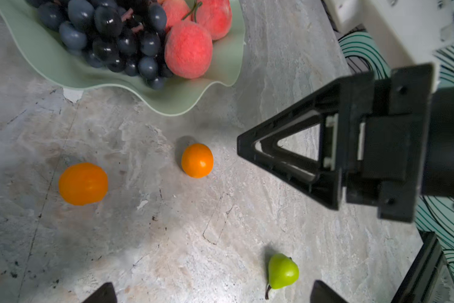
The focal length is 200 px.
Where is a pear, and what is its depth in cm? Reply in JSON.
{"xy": [284, 270], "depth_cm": 21.9}
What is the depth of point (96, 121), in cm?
18.8
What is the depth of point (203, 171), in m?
0.203
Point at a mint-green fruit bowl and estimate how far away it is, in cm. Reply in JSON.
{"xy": [65, 69], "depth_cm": 14.4}
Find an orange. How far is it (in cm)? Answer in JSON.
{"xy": [83, 179], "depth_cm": 14.8}
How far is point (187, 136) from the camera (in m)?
0.230
